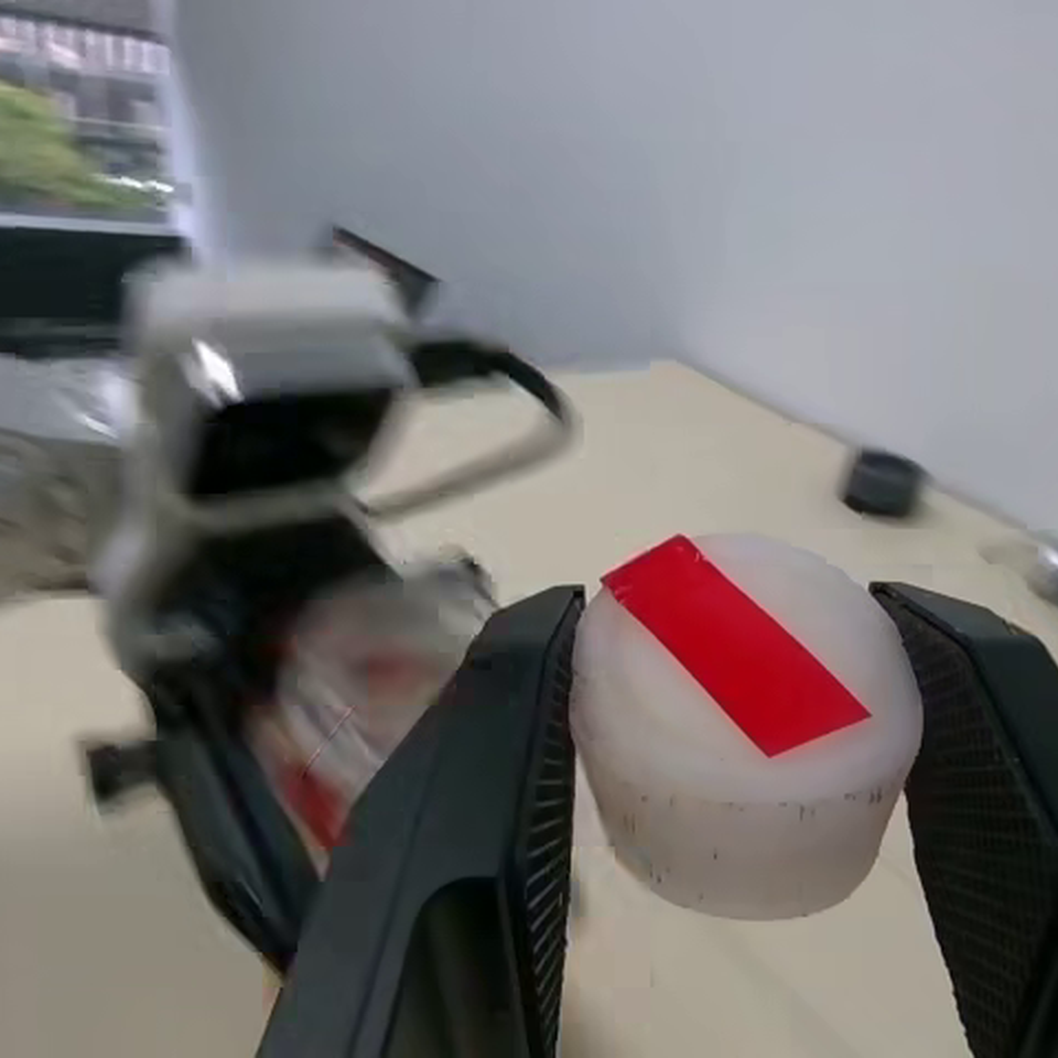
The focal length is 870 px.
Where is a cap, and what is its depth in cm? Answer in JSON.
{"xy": [743, 717], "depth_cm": 7.9}
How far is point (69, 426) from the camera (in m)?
0.200
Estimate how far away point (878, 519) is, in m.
0.648
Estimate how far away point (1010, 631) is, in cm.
8.4
